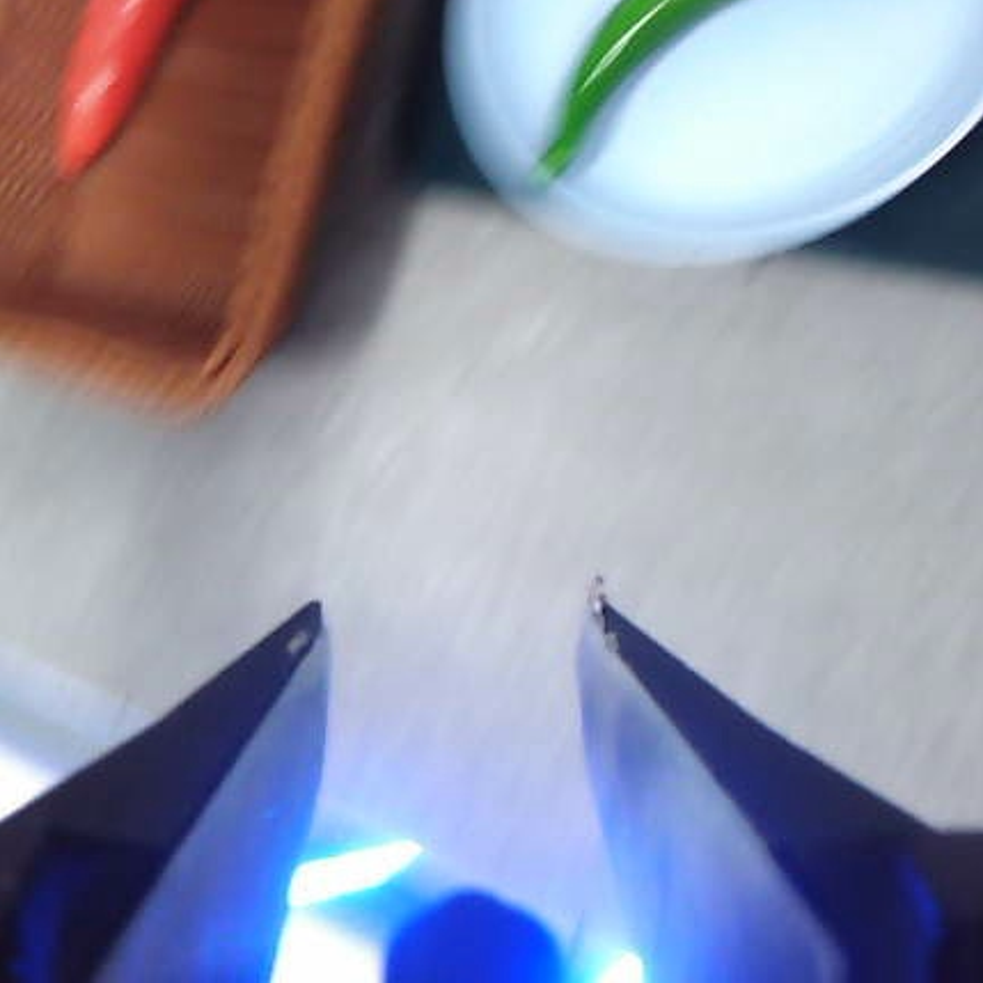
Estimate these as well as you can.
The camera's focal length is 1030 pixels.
Aligning the TCP with the plate seen at (851, 113) requires a shift to the right.
The forward distance from the fingertips along the gripper's axis to the plate seen at (851, 113) is 0.264 m.
To aim directly at the plate seen at (851, 113), the end effector must shift, in its own camera frame, up.
